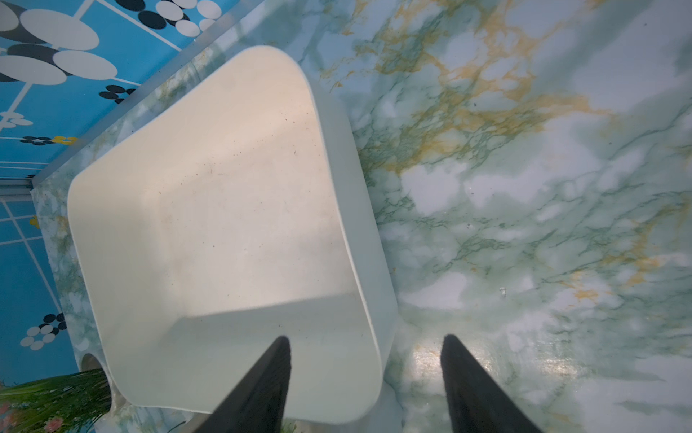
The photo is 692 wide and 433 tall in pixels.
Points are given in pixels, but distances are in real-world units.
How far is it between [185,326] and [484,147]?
1.359ft

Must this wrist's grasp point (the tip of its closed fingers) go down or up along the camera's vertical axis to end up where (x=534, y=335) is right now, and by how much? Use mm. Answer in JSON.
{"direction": "down", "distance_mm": 38}

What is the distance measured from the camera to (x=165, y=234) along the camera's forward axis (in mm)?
330

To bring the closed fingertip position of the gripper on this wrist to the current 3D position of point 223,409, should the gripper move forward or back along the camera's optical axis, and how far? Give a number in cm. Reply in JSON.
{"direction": "back", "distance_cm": 2.9}

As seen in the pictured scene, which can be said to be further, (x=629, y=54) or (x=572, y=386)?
(x=572, y=386)

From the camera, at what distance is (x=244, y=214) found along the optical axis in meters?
0.28

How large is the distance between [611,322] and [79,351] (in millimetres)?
777

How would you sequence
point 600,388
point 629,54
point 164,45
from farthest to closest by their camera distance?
point 164,45 → point 600,388 → point 629,54

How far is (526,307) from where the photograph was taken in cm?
18.8

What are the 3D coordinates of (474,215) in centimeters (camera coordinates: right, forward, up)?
(9.3, 19.5, -0.3)

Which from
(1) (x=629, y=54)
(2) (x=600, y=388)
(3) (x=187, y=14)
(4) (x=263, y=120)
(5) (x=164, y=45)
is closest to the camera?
(1) (x=629, y=54)

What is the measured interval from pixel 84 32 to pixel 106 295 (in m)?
0.28

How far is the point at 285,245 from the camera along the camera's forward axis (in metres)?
0.26

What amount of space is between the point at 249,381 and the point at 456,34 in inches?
9.30

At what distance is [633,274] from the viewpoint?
0.537ft

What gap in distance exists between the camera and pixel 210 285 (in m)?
0.31

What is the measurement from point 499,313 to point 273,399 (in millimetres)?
184

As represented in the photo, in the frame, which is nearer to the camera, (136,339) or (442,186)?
(442,186)

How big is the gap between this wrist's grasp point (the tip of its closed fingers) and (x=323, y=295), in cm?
16.1

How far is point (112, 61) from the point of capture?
32.1cm

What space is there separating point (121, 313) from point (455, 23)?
45.7 cm

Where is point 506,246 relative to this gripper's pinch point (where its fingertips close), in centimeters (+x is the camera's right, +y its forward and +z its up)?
(11.5, 9.4, 2.6)

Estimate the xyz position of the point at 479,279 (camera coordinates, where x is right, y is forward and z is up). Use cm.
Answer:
(9.9, 19.8, -5.2)

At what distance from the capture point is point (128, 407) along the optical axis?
0.41m

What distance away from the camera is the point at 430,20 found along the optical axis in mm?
192

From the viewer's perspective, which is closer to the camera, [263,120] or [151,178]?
[263,120]

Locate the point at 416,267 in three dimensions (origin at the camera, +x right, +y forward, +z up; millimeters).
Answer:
(51, 215, -45)
